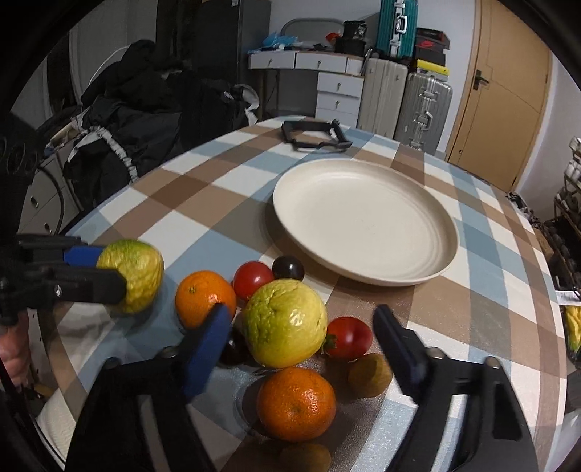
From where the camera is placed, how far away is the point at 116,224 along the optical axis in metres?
0.21

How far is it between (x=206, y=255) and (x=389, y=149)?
1.380 ft

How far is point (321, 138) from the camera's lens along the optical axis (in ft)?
1.36

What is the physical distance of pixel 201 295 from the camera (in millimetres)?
120

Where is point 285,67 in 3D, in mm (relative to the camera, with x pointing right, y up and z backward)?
(-123, 1455, -1318)

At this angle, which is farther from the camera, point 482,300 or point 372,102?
point 372,102

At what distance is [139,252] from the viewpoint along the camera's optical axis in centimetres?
9.9

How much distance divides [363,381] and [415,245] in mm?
154

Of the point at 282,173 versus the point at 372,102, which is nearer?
the point at 282,173

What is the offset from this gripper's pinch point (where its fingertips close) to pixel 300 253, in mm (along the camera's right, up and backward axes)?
(-2, 35, -65)

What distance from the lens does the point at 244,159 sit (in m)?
0.32

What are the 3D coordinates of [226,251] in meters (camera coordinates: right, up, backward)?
(-0.066, 0.000, -0.191)

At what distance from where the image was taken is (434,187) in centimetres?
31.8

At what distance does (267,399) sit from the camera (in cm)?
8.8

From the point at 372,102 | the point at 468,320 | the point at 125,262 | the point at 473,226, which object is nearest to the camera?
the point at 125,262

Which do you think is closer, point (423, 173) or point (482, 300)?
point (482, 300)

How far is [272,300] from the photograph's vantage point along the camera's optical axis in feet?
0.36

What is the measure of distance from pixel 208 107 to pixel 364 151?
551 mm

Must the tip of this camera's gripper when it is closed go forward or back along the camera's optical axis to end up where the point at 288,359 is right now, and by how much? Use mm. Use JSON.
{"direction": "back", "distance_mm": 28}

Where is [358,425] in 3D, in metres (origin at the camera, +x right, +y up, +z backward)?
(0.035, -0.106, -0.102)

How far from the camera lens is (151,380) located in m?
0.05

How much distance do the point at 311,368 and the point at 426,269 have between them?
0.13 m

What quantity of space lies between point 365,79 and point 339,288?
67.17 inches

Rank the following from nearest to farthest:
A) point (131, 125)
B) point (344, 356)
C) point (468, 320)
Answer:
point (344, 356) → point (468, 320) → point (131, 125)

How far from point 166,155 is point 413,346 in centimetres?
67.7

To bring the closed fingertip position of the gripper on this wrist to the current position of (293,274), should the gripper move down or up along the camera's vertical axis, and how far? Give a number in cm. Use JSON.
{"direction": "up", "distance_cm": 2.1}

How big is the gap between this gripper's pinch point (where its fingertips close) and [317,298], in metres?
0.02
